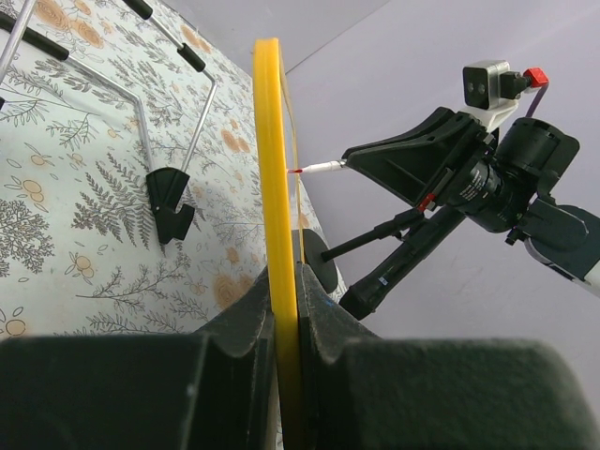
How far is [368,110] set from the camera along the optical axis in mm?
767

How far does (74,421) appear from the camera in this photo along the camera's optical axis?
29mm

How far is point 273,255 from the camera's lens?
0.091m

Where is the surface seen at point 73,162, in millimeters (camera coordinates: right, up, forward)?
(-169, 51, 281)

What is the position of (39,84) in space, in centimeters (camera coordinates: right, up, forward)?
(-19.9, 11.3, 28.6)

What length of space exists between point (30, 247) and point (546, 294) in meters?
0.700

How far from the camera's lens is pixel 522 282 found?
2.027 ft

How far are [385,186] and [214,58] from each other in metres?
0.445

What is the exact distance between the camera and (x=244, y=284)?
1.343 ft

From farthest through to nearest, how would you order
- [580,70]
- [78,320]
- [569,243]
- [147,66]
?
[580,70], [147,66], [569,243], [78,320]

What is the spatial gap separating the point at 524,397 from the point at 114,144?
0.360 m

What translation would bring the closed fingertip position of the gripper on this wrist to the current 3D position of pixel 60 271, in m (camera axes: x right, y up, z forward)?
(-0.148, -0.010, 0.084)

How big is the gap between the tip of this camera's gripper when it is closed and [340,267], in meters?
0.625

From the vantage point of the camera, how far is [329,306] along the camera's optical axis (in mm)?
100

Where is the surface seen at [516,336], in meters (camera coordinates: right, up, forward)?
(0.378, -0.182, 0.615)

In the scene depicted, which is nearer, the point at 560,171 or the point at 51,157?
the point at 51,157

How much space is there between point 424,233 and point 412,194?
0.160m

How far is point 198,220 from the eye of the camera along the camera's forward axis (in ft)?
1.276

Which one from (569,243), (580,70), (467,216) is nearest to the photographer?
(569,243)

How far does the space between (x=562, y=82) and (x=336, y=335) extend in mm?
744

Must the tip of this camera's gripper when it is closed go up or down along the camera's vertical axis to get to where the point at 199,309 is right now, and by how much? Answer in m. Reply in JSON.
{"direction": "down", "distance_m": 0.055}

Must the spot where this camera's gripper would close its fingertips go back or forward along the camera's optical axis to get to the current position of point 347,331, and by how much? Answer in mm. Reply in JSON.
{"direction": "back", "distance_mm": 67}

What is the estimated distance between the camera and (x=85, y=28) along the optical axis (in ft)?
1.212

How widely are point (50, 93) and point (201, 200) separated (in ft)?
0.555

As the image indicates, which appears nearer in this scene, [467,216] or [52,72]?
[52,72]

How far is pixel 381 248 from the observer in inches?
28.77

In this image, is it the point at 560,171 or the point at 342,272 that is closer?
the point at 560,171
